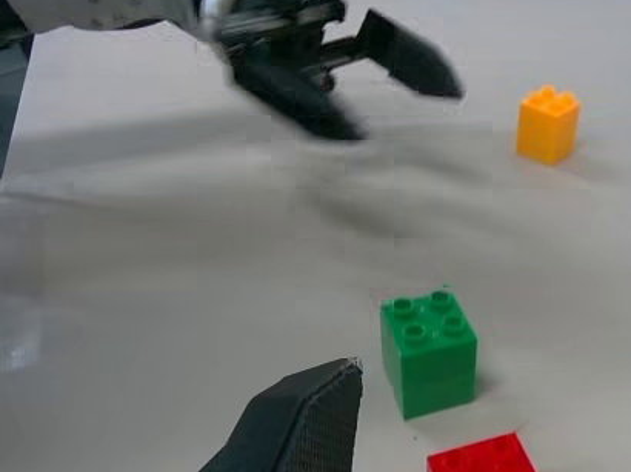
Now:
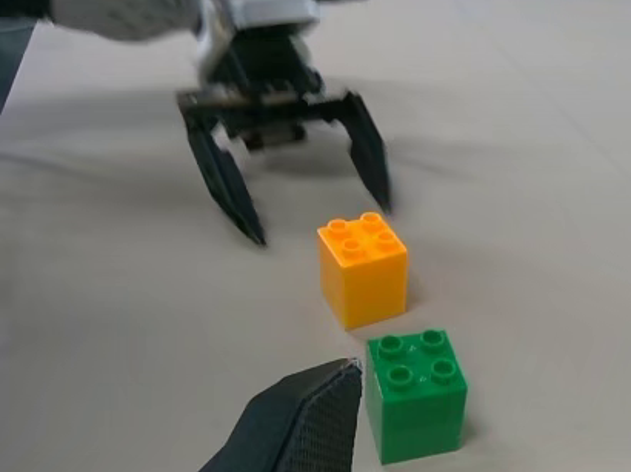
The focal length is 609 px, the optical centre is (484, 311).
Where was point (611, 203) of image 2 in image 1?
[596, 173]
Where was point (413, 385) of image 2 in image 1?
[426, 339]
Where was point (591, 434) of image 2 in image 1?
[596, 377]
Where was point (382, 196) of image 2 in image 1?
moved
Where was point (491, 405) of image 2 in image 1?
[500, 359]
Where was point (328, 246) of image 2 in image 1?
moved
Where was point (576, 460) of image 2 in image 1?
[584, 400]
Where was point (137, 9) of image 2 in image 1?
moved
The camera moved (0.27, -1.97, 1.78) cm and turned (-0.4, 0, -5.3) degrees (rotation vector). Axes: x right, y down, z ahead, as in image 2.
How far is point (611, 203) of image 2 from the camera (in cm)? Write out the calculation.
Match in image 1: (596, 173)
Lens distortion: small
Corrected for the turn = (596, 173) rotated by (0.4, 0, 5.3) degrees = (609, 179)
Parallax in y = 179 - 203 = -24 px
Pixels from centre = 179 - 311 = -132 px
Depth = (focal length * move down - pixels from centre * move ahead) / parallax = (609 * (-1.97) - (-132) * 1.78) / (-24) = (-1199.73 - (-234.96)) / (-24) = -964.77 / (-24) = 40.2 cm
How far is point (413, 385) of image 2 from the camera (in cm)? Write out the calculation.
Match in image 1: (426, 339)
Lens distortion: small
Corrected for the turn = (426, 339) rotated by (0.4, 0, 5.3) degrees = (424, 329)
Parallax in y = 329 - 385 = -56 px
Pixels from centre = 329 - 311 = 18 px
Depth = (focal length * move down - pixels from centre * move ahead) / parallax = (609 * (-1.97) - 18 * 1.78) / (-56) = (-1199.73 - 32.04) / (-56) = -1231.77 / (-56) = 22.0 cm
